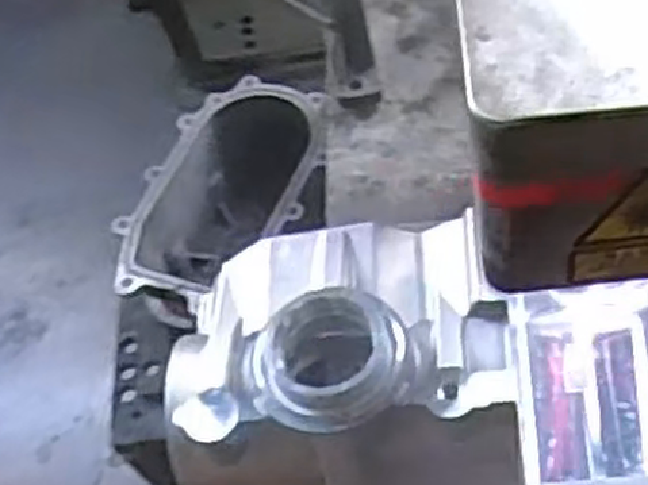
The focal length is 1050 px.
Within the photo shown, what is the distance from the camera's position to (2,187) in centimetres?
199.9

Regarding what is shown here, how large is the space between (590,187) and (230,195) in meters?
0.941

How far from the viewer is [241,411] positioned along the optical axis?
602mm

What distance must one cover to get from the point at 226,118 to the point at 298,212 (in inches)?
6.94

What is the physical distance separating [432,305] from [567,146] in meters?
0.350

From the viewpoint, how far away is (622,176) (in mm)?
299

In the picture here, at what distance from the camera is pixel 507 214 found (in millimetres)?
316

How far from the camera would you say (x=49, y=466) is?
1.701 meters

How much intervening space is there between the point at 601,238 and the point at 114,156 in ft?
5.598

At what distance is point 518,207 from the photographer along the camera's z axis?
0.312 metres

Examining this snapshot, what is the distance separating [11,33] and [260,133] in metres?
1.159

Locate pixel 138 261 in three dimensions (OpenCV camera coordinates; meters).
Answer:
(-0.178, 0.020, 1.124)

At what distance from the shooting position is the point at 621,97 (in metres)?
0.273

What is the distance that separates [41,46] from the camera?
7.100ft

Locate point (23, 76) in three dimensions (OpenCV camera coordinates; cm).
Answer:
(-53.9, -30.8, 213.6)

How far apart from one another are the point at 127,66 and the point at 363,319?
157.4cm

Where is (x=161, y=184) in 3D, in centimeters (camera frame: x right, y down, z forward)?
(-16.3, -6.0, 117.0)

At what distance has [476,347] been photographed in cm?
60.4
